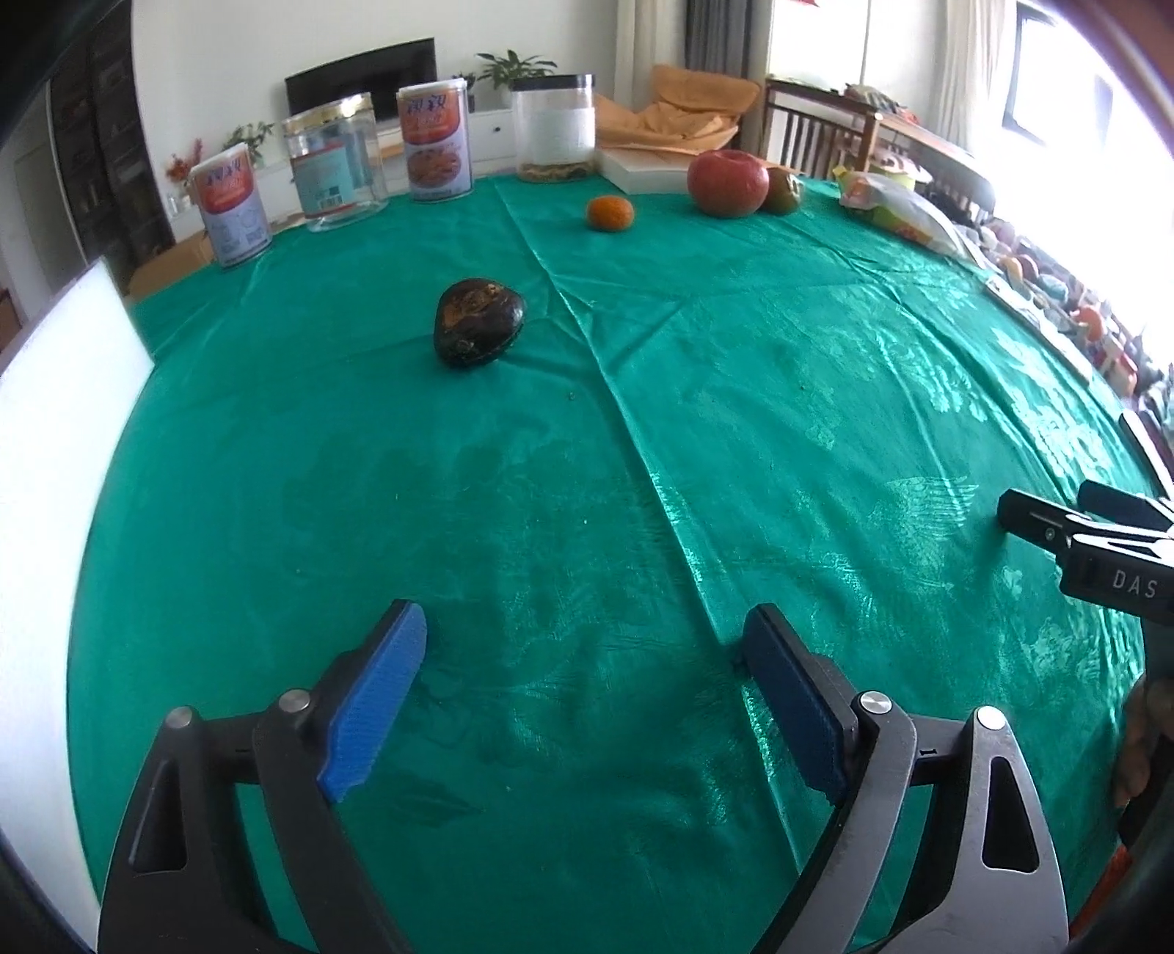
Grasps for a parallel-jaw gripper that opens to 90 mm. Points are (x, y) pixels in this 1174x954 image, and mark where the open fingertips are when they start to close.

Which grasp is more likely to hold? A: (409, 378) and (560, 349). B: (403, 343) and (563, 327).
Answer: B

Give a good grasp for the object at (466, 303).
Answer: [[411, 353], [550, 326]]

